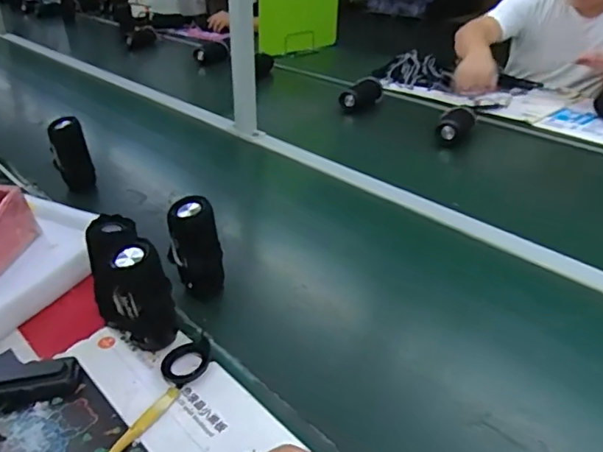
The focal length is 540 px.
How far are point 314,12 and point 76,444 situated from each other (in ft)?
6.466

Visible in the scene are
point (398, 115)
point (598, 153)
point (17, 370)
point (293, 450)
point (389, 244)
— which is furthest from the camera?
point (398, 115)

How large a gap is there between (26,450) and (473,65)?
1.307 metres

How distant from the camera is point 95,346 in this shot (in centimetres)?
70.2

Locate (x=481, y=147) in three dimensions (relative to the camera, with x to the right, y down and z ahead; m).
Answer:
(0.445, -0.195, 1.383)

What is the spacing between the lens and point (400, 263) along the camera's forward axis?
1129mm

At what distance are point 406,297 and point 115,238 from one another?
0.665 meters

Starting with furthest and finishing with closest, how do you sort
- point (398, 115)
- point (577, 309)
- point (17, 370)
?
1. point (398, 115)
2. point (577, 309)
3. point (17, 370)

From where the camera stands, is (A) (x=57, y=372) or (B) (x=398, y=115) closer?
(A) (x=57, y=372)

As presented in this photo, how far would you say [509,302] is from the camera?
106.7 cm

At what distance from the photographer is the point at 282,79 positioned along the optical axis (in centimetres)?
201.0

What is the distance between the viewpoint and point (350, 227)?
116.1cm

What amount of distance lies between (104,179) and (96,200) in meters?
0.066

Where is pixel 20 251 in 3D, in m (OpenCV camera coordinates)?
(-0.453, 0.041, 0.847)

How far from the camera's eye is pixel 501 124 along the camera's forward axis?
139.8cm

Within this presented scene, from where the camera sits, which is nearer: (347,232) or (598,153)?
(347,232)

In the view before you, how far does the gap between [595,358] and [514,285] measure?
17.8cm

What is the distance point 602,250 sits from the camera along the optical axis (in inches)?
53.20

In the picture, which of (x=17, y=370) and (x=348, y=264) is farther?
(x=348, y=264)

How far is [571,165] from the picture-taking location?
1.357 meters

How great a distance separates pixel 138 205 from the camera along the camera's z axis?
1091 millimetres

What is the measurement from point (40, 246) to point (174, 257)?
0.874 feet

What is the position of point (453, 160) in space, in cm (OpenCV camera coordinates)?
(37.8, -16.5, 138.8)
